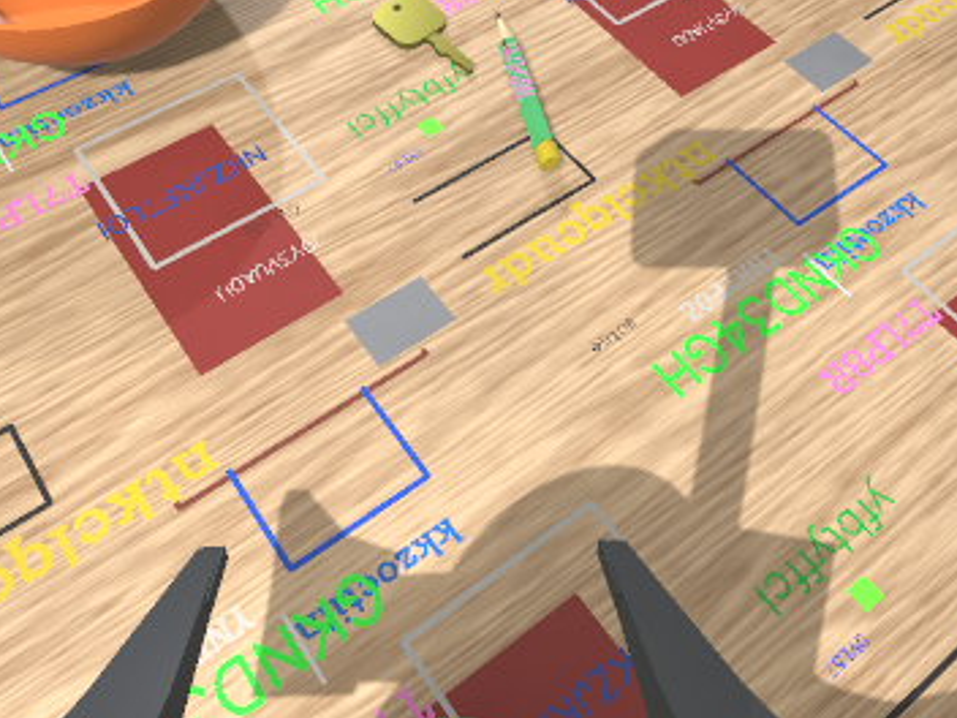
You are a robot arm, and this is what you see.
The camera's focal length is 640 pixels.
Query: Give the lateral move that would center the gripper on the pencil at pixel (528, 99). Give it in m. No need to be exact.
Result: 0.05 m to the right
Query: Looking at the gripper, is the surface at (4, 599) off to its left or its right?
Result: left
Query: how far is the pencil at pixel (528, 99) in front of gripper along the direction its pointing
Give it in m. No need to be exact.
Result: approx. 0.16 m
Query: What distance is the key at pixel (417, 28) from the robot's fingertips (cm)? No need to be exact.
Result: approx. 23 cm
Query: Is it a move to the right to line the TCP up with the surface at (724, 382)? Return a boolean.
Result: true
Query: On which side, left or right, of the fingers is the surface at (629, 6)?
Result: right
